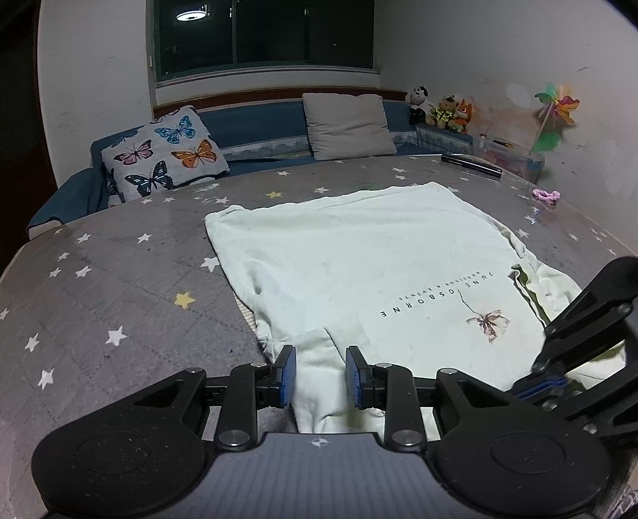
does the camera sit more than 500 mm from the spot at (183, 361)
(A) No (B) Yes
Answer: A
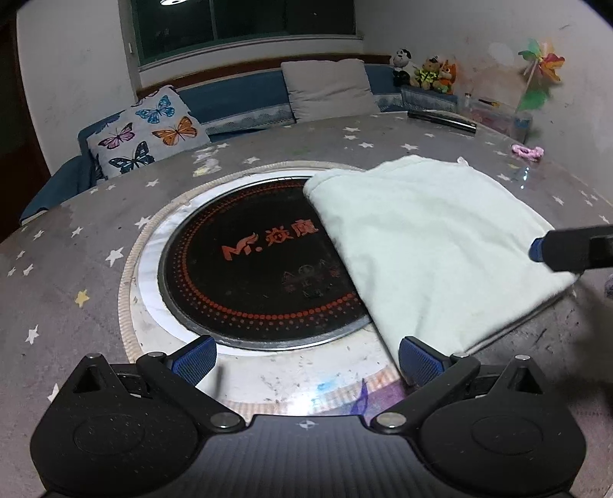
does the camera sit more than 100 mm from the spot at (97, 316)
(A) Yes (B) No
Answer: A
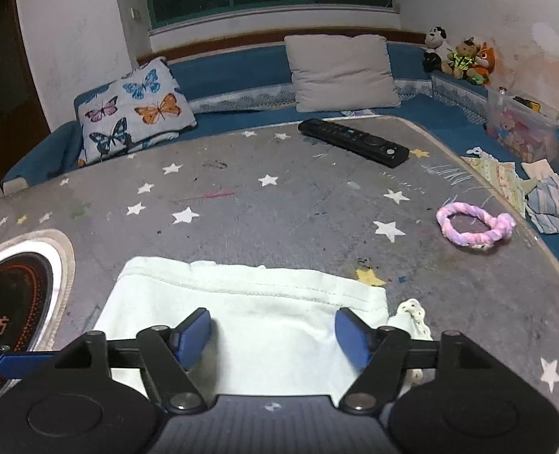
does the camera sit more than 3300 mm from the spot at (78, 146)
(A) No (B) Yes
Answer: A
